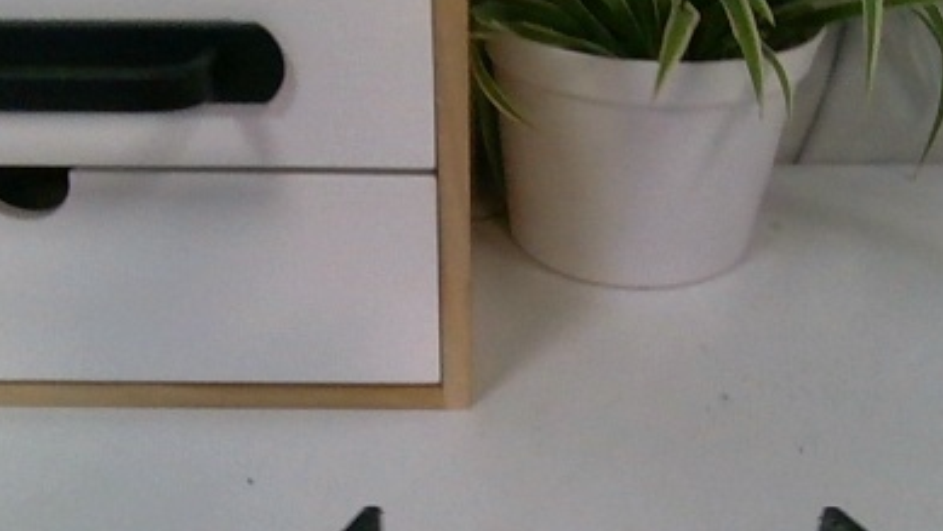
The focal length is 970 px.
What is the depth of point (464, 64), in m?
0.343
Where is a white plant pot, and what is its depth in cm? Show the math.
Position in the image: (633, 183)
Edges: (503, 154), (768, 183)
Apparent size = sqrt((768 - 503)^2 + (183 - 154)^2) = 267 px
True size ≈ 14.2 cm
Distance = focal length * true size / apparent size = 970 * 14.2 / 267 = 51.6 cm
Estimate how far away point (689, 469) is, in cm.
40.7
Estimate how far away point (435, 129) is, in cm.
35.4
